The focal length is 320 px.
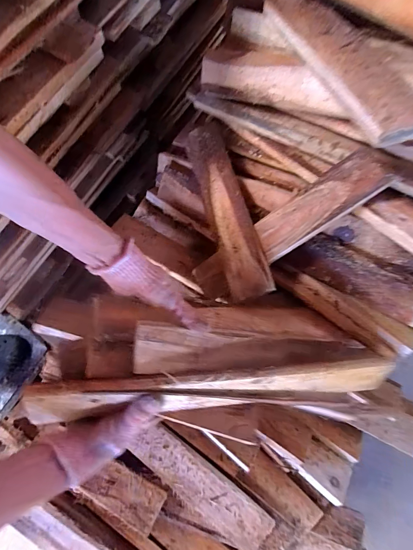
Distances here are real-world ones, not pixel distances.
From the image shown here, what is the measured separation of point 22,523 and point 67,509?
80 mm

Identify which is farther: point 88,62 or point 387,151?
point 88,62

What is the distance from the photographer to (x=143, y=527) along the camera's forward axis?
0.513 meters

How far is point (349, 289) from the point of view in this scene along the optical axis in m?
0.512

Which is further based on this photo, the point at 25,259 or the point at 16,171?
the point at 25,259

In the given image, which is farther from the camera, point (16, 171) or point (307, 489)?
point (307, 489)

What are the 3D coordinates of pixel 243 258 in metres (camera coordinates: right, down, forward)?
(0.055, -0.025, 0.481)

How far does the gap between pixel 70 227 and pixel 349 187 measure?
0.342m

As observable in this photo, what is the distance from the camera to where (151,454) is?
55.1 centimetres

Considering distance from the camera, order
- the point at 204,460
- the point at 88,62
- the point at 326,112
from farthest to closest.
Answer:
the point at 204,460 → the point at 88,62 → the point at 326,112

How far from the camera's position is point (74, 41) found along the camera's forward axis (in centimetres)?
44.0

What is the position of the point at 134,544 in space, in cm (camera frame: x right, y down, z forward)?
(-12.4, 46.2, 55.5)

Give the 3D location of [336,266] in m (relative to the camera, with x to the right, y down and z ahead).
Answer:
(0.202, -0.013, 0.504)

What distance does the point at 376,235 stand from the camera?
479 mm

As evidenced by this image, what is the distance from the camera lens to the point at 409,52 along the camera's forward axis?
1.295ft

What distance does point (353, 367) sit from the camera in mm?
453

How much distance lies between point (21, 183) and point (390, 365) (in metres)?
0.518

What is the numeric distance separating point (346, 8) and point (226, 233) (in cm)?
31.5

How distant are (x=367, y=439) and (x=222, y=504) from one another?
1.348m

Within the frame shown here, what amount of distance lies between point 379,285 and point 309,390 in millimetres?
190

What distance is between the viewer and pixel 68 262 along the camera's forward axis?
720 mm

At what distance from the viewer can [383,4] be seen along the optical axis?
14.62 inches

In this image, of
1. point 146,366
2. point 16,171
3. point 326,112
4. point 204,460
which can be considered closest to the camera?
point 16,171
